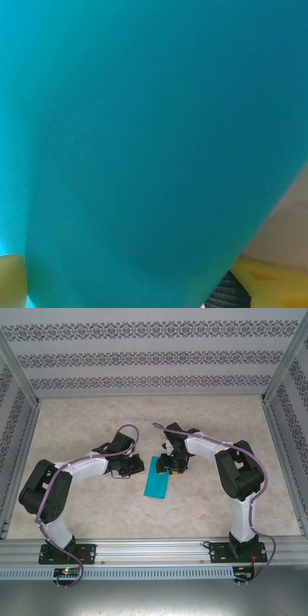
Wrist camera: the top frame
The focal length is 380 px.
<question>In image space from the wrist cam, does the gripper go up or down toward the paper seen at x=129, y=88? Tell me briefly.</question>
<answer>Direction: up.</answer>
